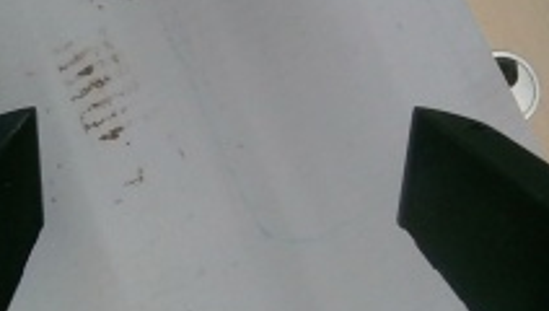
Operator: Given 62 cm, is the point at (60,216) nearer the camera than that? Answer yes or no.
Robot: yes
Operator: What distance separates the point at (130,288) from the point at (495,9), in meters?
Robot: Approximately 0.332 m.
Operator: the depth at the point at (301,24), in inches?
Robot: That's 15.3 in.
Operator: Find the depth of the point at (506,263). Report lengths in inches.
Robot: About 3.4 in from the camera.
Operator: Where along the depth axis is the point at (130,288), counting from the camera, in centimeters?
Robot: Somewhere near 35.3 cm.
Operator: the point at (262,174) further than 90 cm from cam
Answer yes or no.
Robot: no
